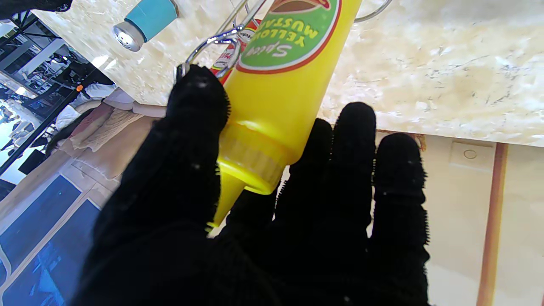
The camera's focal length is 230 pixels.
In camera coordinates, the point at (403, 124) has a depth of 32.1 centimetres.
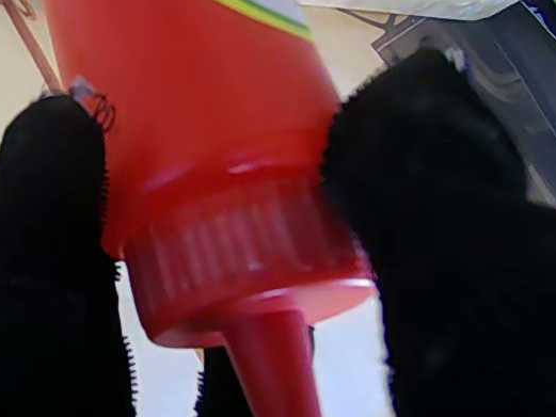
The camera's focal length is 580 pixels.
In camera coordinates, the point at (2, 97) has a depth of 31.4 centimetres.
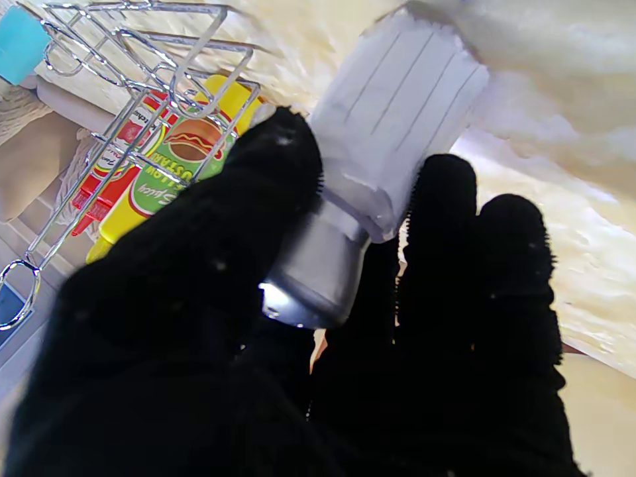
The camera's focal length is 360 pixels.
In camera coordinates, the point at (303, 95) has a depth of 18.9 centimetres.
